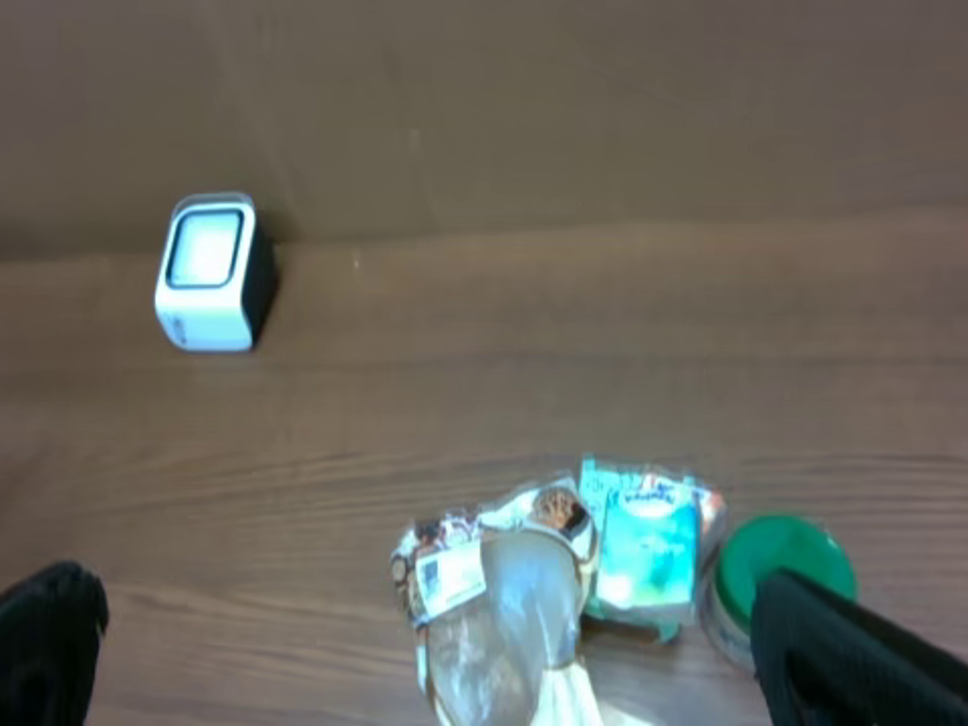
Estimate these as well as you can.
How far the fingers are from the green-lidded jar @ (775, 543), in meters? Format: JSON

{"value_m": 0.317}

